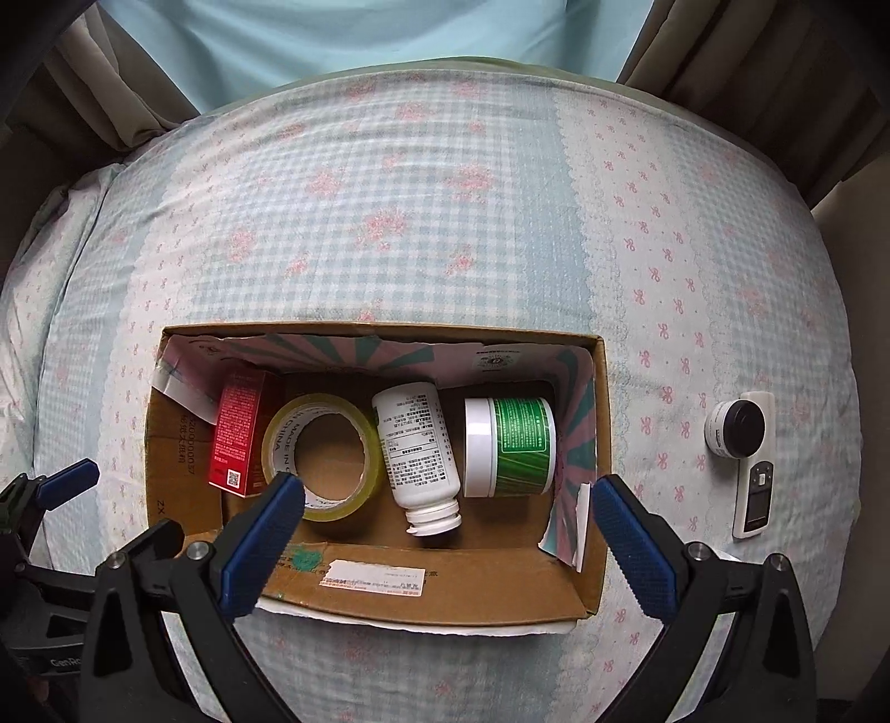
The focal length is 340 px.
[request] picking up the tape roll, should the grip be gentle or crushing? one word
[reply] Gentle
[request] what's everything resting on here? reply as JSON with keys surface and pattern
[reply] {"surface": "fabric bedspread", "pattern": "checks, flowers and bows"}
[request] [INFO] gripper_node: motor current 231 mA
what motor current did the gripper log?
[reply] 231 mA
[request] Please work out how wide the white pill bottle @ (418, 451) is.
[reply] 0.048 m
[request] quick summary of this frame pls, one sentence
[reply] Gripper jaws are over an open cardboard box holding a red carton, a roll of tape, a white bottle and a green-and-white tub, with a small black-capped jar and a white remote off to the right.
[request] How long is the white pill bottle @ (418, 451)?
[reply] 0.108 m
